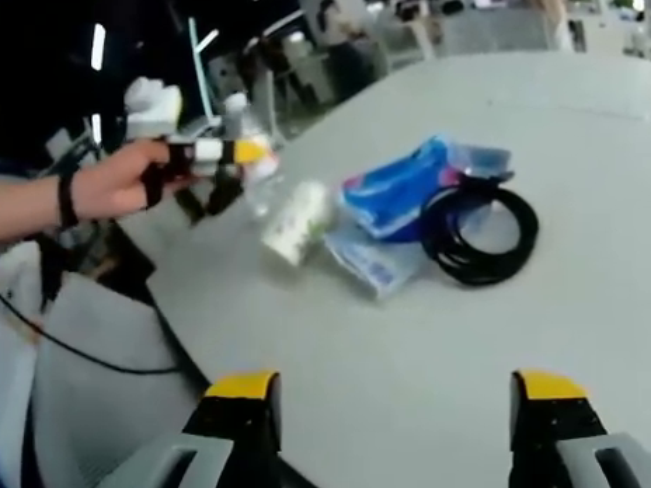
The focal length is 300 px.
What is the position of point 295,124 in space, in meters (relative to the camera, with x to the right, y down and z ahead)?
(-0.440, -1.549, 3.663)

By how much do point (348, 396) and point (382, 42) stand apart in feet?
10.020

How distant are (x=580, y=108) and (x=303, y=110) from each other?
4200 millimetres

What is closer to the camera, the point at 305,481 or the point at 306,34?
the point at 305,481

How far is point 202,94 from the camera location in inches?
20.64

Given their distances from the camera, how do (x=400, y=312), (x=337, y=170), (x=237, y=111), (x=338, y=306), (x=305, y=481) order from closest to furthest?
(x=305, y=481) < (x=400, y=312) < (x=338, y=306) < (x=237, y=111) < (x=337, y=170)

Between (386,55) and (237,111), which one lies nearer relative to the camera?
(237,111)

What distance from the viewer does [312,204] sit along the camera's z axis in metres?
0.299

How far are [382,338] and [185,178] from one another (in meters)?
0.303

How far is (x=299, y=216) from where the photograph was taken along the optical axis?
11.65 inches

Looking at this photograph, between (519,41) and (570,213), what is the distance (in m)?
1.011

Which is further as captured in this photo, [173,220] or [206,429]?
[173,220]

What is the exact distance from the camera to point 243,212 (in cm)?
49.9

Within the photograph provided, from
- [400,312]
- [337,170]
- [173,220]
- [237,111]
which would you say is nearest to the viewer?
[400,312]

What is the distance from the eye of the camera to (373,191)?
0.287m

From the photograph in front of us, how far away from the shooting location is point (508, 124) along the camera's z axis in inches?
13.97

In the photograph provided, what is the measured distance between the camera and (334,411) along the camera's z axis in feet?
0.608

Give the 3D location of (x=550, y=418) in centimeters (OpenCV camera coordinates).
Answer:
(6.1, 5.2, 5.6)

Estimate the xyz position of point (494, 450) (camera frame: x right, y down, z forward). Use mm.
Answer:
(88, 119, 117)

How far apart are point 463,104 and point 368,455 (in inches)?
21.82

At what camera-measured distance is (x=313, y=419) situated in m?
0.187

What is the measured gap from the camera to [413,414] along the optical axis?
0.159m

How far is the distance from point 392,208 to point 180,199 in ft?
5.828
